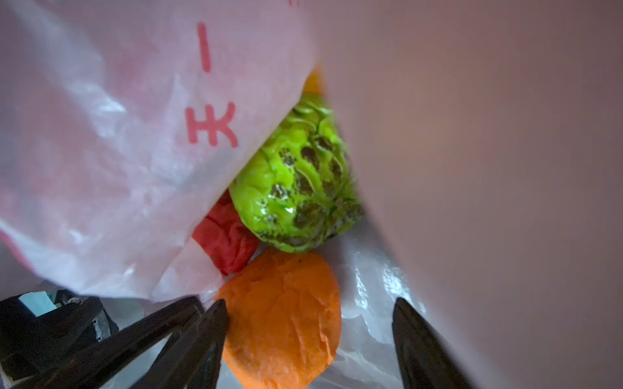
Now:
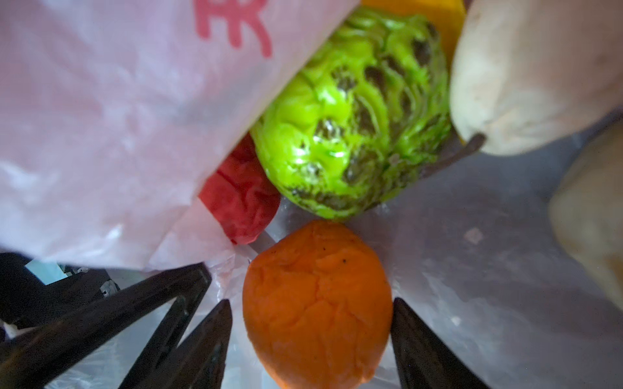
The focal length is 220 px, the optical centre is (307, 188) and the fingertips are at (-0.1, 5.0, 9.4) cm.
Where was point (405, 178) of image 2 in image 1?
[352, 215]
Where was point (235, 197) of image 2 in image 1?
[220, 234]
